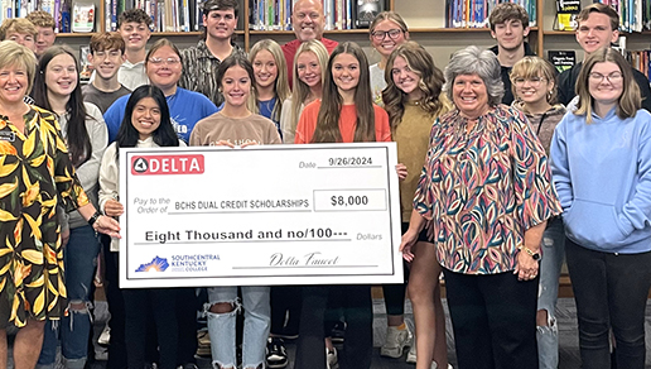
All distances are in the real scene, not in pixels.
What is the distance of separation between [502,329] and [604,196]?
2.10 feet

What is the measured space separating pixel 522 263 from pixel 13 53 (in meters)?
2.13

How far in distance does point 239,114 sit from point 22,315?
4.24 feet

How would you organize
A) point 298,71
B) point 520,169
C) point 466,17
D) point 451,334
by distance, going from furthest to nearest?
point 466,17 > point 451,334 > point 298,71 > point 520,169

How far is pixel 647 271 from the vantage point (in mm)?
4143

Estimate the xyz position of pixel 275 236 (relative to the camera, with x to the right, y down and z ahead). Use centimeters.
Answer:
(-22, 23, 447)

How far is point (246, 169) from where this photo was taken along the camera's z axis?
4496mm

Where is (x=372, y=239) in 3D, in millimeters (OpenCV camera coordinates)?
(199, 235, 4466)

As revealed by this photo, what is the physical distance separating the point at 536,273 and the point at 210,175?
143cm

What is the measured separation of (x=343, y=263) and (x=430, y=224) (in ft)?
1.32

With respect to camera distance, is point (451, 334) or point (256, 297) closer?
point (256, 297)

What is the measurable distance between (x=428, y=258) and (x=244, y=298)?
0.83 meters

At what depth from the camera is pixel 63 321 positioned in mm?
4686

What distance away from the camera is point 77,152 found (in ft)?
14.8

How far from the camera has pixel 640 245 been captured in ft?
13.5

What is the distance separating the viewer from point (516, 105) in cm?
452

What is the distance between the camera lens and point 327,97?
14.9 feet

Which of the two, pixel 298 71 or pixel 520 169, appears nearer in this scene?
pixel 520 169

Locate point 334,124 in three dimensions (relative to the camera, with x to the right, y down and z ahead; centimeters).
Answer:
(4, -26, 454)

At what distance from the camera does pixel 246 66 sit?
14.9ft

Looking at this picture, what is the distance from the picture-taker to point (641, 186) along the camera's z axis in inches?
160

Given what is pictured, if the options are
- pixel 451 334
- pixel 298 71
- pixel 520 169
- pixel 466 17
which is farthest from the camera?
pixel 466 17

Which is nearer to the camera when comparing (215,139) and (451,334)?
(215,139)
